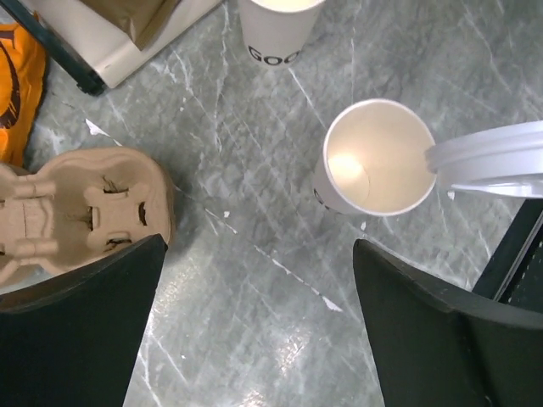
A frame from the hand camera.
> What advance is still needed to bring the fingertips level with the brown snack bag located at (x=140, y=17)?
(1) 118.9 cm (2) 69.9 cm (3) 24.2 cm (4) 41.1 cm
(3)
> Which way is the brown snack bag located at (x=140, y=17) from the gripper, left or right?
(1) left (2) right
(1)
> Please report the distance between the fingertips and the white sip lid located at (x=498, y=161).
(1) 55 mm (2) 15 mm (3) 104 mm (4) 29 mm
(3)
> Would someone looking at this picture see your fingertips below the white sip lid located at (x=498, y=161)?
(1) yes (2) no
(1)
